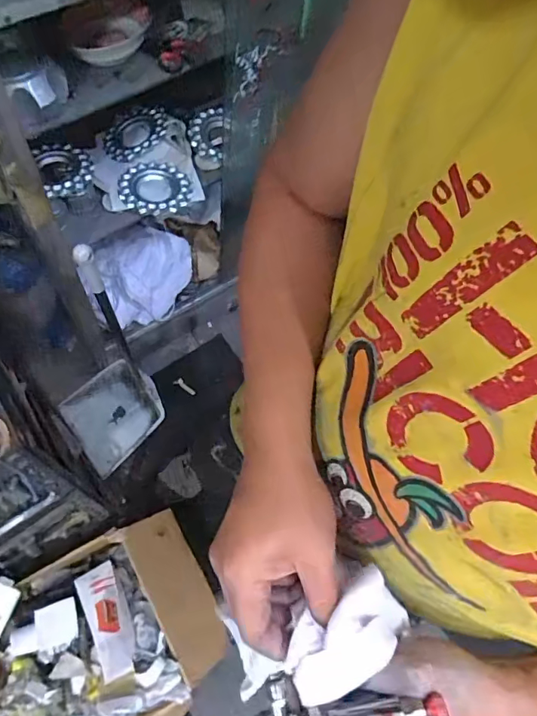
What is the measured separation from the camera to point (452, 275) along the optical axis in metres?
0.215

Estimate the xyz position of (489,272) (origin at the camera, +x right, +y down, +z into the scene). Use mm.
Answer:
(88, -36, 204)

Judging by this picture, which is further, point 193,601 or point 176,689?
point 193,601

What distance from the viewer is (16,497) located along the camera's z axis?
78.7 centimetres

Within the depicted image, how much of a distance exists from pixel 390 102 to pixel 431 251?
81 mm

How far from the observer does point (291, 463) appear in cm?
33.6

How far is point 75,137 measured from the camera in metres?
1.008

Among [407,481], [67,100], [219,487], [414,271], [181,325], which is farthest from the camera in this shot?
[181,325]

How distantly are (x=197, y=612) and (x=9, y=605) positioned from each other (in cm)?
39.7

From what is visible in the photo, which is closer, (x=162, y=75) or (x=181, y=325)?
(x=162, y=75)

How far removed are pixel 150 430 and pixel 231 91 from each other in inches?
34.26

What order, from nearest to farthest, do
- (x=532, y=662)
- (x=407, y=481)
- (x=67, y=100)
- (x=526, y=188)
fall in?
1. (x=526, y=188)
2. (x=407, y=481)
3. (x=532, y=662)
4. (x=67, y=100)

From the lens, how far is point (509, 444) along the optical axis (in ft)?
0.791

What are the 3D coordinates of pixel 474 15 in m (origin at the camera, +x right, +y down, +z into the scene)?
(0.077, -0.132, 0.185)

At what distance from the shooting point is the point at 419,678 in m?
0.303

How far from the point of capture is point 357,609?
33.4 cm

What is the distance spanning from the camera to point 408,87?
0.221 meters

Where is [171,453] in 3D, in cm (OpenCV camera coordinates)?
(-29.1, 27.1, 132.8)

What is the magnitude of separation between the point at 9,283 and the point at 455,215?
1.117 metres

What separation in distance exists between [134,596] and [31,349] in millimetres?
688

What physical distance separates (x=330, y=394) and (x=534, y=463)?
13.6cm

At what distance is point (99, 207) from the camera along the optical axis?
0.966 meters
